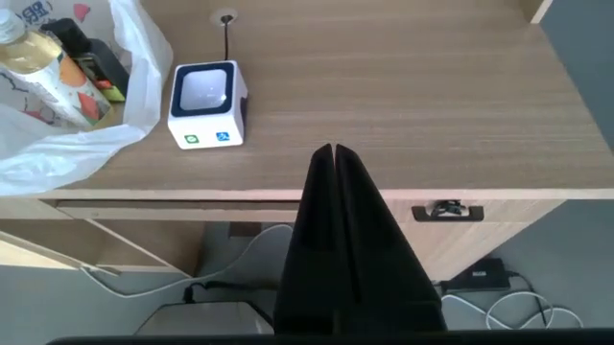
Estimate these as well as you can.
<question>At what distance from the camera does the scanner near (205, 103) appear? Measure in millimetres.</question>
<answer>429</answer>
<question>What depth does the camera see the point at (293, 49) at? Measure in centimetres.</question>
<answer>56.8</answer>
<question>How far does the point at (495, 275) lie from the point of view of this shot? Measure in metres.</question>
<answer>1.050</answer>
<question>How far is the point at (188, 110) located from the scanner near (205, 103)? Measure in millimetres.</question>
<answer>25</answer>
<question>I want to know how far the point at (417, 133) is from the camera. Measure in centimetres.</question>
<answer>45.2</answer>
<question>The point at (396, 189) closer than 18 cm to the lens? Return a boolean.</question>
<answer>false</answer>
